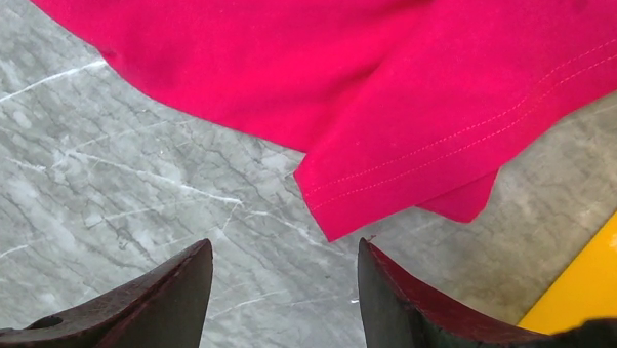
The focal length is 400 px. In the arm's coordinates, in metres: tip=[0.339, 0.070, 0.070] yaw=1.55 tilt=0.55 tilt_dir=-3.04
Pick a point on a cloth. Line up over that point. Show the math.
Cloth: pixel (408, 71)
Going straight down, the gripper lands at: (297, 199)
Error right in the picture ≈ 0.048 m
Error up in the picture ≈ 0.062 m
Picture right, in the arm's axes = (cos(yaw), sin(yaw)) = (cos(1.55), sin(1.55)) = (0.021, 1.000)
Picture up, in the arm's axes = (-sin(yaw), cos(yaw)) = (-1.000, 0.021)
Move = error right × picture right + error up × picture up = 0.048 × (0.021, 1.000) + 0.062 × (-1.000, 0.021) = (-0.061, 0.049) m
Target = tip + move = (0.339, 0.070) + (-0.061, 0.049) = (0.278, 0.119) m
Distance to move = √((-0.061)² + 0.049²) = 0.078 m
Lined up before the move (within 0.02 m)? 0.078 ≥ 0.02, so no
